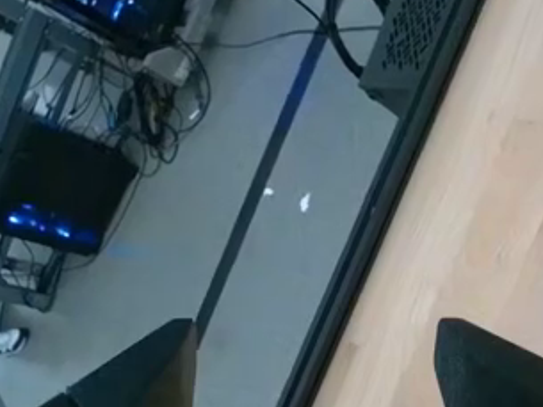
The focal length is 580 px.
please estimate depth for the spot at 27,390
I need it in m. 2.66
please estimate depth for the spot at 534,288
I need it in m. 0.37
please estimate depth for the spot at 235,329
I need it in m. 1.78
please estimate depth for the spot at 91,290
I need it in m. 2.49
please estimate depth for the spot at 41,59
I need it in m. 2.48
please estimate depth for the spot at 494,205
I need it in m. 0.41
